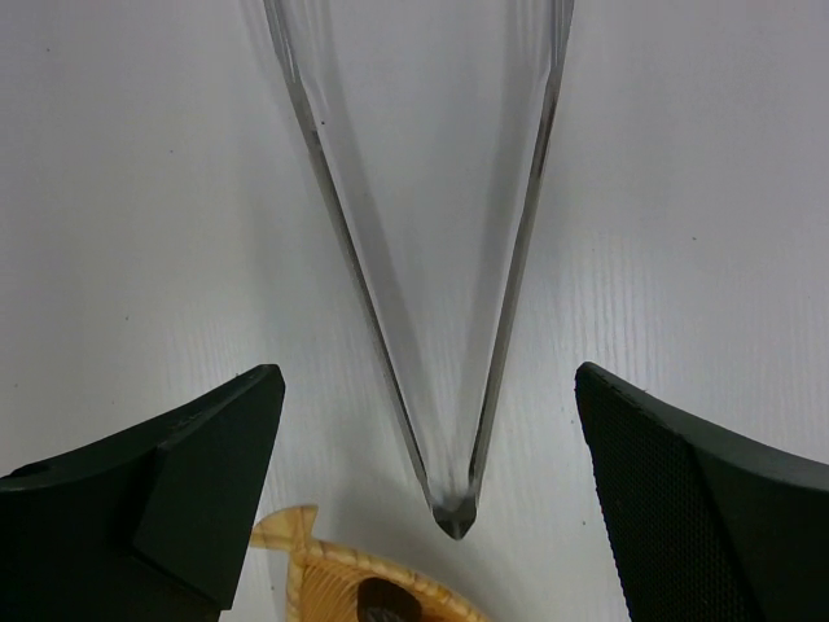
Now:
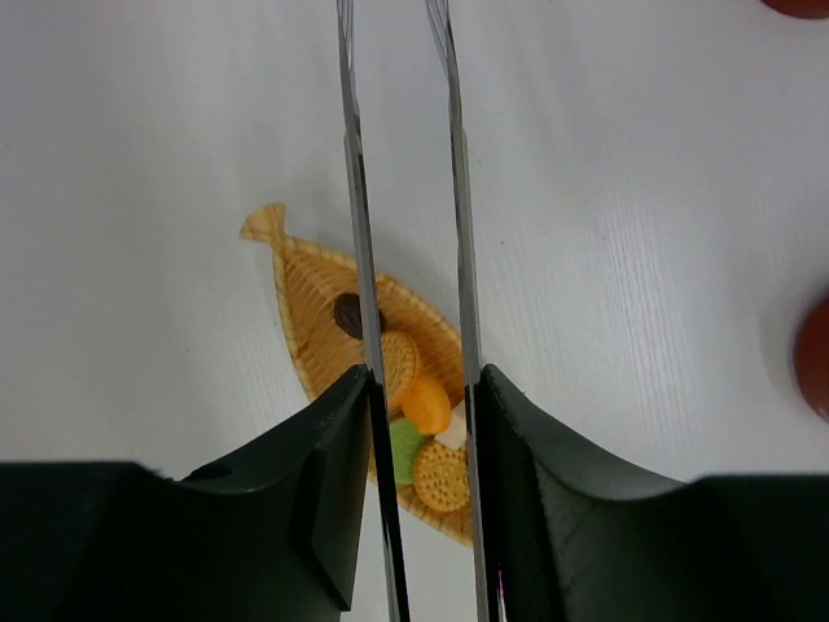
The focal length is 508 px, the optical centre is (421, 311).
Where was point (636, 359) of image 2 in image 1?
out of view
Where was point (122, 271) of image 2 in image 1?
hidden
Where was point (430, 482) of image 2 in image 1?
out of view
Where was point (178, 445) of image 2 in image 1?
out of view
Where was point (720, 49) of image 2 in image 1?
out of view
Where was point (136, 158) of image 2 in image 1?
[102, 352]
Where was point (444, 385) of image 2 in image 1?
out of view
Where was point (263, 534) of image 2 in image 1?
on the gripper
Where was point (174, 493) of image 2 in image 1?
on the gripper
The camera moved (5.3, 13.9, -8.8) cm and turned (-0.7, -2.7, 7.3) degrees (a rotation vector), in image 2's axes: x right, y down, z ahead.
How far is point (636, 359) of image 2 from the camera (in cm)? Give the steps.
Match in image 1: out of view, so can't triangulate
Depth ≈ 35.2 cm
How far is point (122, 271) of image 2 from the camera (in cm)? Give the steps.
Match in image 1: hidden, so can't triangulate
Depth ≈ 35.1 cm
